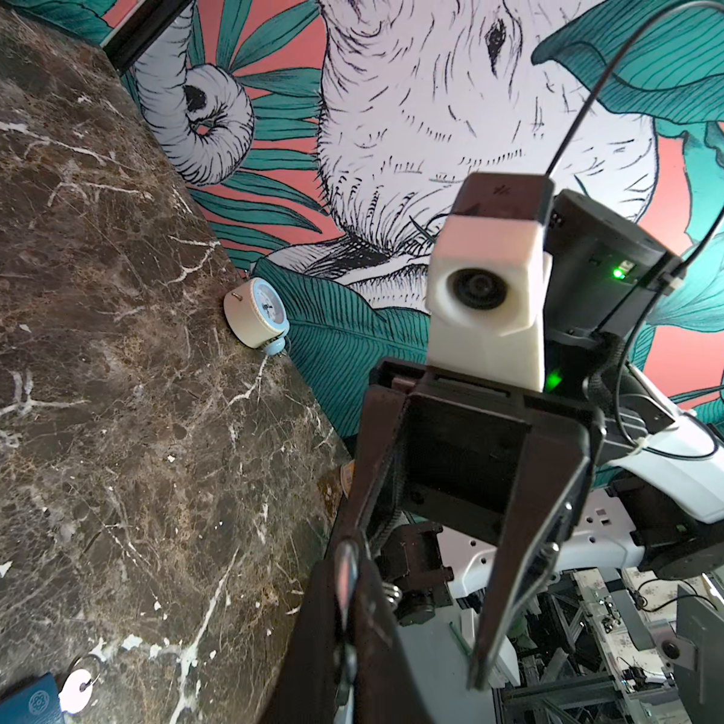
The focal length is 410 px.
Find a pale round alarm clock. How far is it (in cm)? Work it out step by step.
Pixel: (254, 308)
Opposite edges: (234, 334), (283, 304)
Size in the image = √((283 - 234)² + (334 - 304)²) = 57 px
Real size ≈ 8.1 cm
Distance = focal length × real size / size in the image = 410 × 8.1 / 57 = 58.3 cm
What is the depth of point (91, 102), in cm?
51.2
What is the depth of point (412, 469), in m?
0.20
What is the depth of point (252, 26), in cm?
61.2
